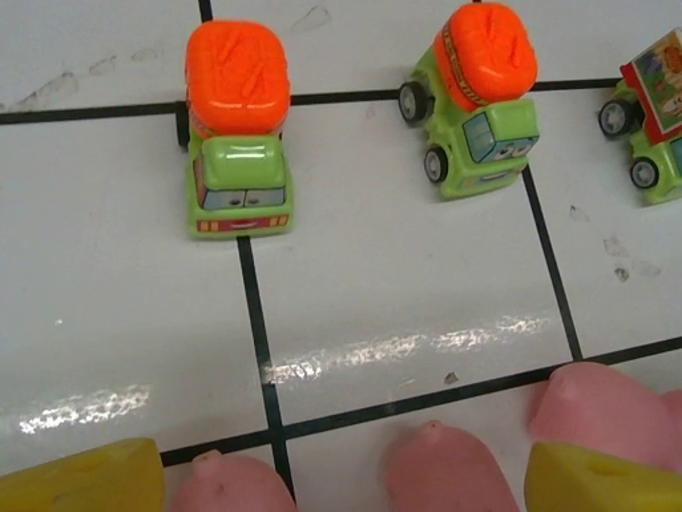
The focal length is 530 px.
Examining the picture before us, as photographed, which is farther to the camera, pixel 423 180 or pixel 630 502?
pixel 423 180

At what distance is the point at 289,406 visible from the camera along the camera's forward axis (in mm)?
145

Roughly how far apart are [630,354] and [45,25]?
0.21 m

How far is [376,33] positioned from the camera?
185mm

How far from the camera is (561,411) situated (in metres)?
0.14

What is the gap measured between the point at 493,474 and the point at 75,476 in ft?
0.32

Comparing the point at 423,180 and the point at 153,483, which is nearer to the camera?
the point at 153,483

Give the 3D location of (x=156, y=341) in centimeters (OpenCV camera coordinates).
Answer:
(-5.0, 2.3, 14.1)

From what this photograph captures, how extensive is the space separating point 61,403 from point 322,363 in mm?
69

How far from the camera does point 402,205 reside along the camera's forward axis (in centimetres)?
17.0

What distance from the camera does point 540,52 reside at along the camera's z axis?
200 millimetres

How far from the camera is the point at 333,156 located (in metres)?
0.17

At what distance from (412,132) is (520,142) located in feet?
0.12

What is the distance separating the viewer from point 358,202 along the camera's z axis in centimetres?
16.6

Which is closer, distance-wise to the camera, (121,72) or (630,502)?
(630,502)

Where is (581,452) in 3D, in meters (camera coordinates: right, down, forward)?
(0.039, 0.032, 0.083)

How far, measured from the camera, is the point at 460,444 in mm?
131

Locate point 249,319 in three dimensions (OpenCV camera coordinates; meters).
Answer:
(-0.026, 0.018, 0.149)

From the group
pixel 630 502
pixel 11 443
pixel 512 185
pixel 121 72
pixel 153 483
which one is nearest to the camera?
pixel 630 502

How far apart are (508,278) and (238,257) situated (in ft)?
0.28

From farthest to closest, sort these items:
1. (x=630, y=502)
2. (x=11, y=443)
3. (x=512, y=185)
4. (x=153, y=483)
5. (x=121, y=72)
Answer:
(x=512, y=185)
(x=121, y=72)
(x=11, y=443)
(x=153, y=483)
(x=630, y=502)

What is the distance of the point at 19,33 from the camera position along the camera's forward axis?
6.10 inches
